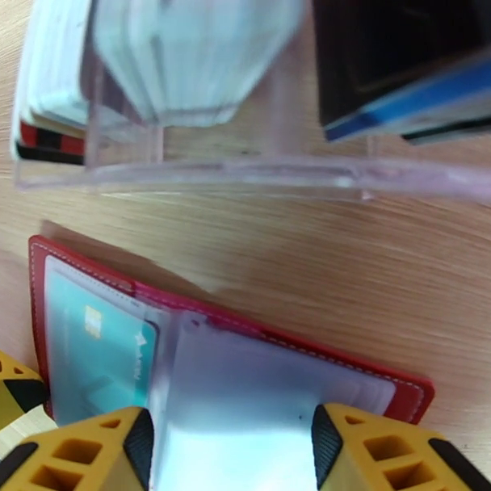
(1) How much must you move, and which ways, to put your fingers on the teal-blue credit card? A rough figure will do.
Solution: Left by 0.05 m, up by 0.00 m, forward by 0.03 m.
